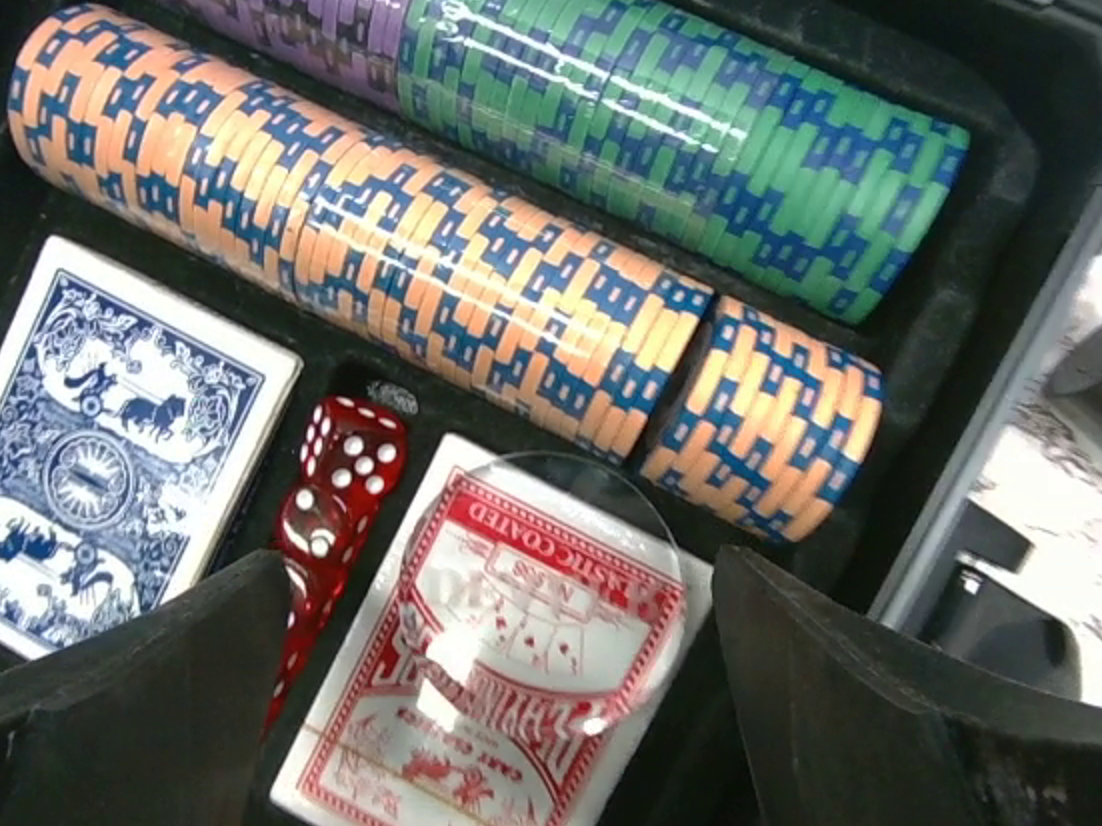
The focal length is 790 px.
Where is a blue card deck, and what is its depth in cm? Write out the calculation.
Pixel: (131, 407)
Endpoints: (10, 647), (178, 297)
Apparent span = √((178 − 10)² + (647 − 297)²) = 388 px
Actual span ≈ 8.9 cm
Distance = focal length × actual span ÷ apparent span = 790 × 8.9 ÷ 388 = 18.1 cm
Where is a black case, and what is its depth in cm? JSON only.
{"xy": [1051, 71], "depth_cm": 13.2}
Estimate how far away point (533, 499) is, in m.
0.16
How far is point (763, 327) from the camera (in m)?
0.14
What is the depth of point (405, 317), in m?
0.15
